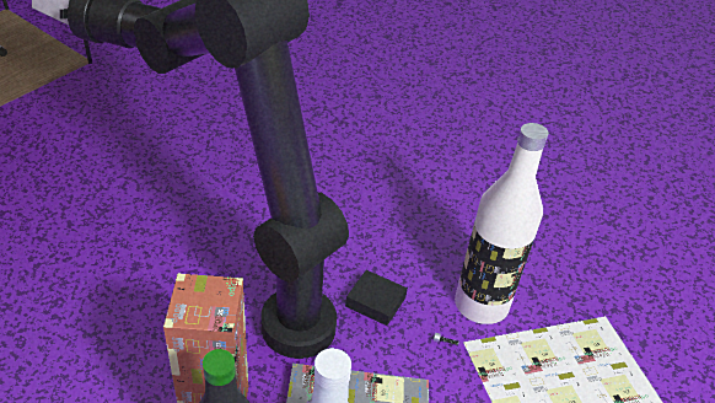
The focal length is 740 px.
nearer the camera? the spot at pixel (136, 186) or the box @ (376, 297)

box @ (376, 297)

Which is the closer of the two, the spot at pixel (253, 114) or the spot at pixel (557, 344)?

spot at pixel (253, 114)

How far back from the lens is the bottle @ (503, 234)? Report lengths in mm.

914

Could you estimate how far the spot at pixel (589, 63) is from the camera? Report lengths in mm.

1547

